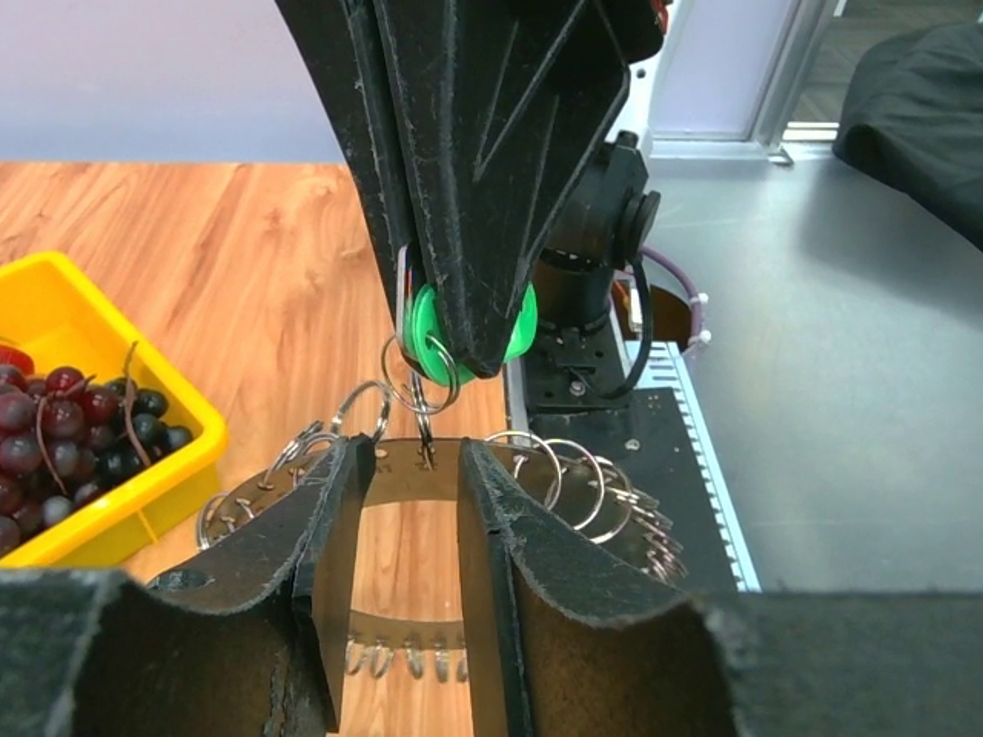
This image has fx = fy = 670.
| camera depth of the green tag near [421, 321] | 4.9 in |
